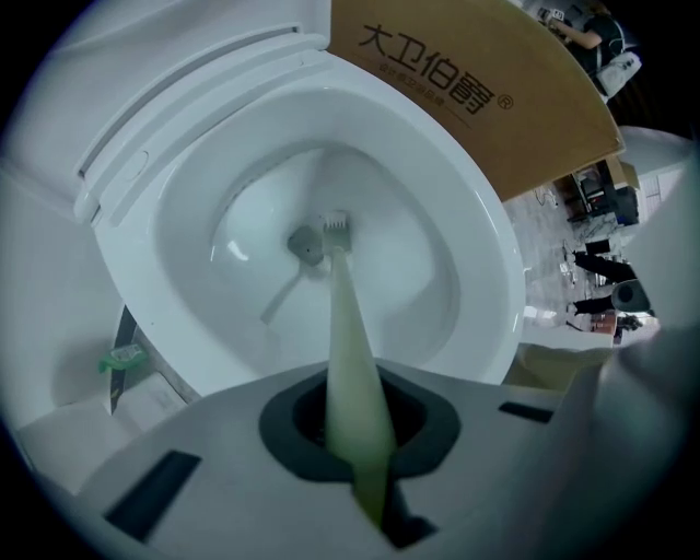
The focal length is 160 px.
ok so pixel x=278, y=165 and pixel x=308, y=185, which one is further away from the camera in this shot
=> pixel x=308, y=185
Let me know the depth of pixel x=330, y=191. In cm, please. Leave out the unit.
=> 27.9
Estimate how far from the lens pixel x=219, y=220 is. In cm, please. Leave out the unit.
=> 18.3
Depth of pixel x=478, y=177 from the viewer? In cm, please. Leave out the unit.
=> 13.9
Answer this for the image: pixel x=441, y=142 closer to the camera than pixel x=347, y=164?
=> Yes.
What's the straight distance from pixel x=478, y=177 over to pixel x=347, y=164? In cm, please. Leave out the unit.
=> 19.8
